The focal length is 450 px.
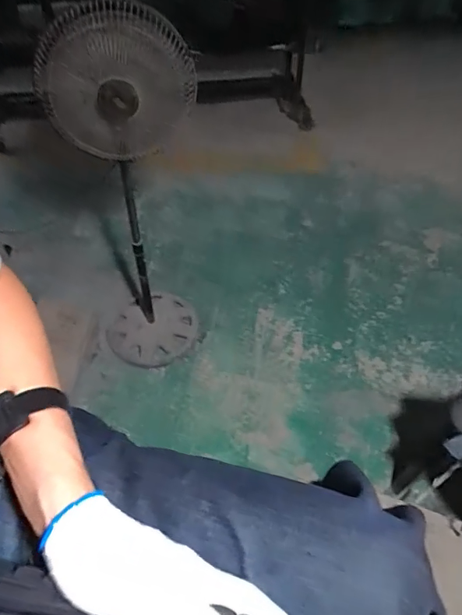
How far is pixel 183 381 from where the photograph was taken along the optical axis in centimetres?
138.9

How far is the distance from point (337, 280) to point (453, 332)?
0.416m

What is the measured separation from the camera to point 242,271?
1687 mm

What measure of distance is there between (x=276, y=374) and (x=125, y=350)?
0.500m

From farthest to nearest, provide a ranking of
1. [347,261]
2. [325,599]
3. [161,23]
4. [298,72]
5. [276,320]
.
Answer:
1. [298,72]
2. [347,261]
3. [276,320]
4. [161,23]
5. [325,599]

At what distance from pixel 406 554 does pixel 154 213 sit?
1.744 metres

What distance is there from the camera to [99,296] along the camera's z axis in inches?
63.39

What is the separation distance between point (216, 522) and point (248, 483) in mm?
50

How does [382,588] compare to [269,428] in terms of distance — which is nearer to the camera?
[382,588]

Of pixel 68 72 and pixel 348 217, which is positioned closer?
pixel 68 72

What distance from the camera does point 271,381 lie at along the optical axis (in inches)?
54.68

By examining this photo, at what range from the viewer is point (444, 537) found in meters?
0.940

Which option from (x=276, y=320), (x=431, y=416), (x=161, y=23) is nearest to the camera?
(x=161, y=23)

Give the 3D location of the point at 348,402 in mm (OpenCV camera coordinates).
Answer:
(344, 281, 1330)

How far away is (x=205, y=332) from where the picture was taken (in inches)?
58.75

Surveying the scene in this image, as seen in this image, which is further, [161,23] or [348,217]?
[348,217]

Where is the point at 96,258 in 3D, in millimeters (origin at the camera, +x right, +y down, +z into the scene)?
(-520, -188, 1745)

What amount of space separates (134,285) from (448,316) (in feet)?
3.535

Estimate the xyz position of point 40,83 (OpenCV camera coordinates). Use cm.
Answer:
(-35.6, -41.6, 84.6)

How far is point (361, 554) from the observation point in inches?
13.95

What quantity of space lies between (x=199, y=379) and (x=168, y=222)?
81.8cm

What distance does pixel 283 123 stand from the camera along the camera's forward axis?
2231 millimetres

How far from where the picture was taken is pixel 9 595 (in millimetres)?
287
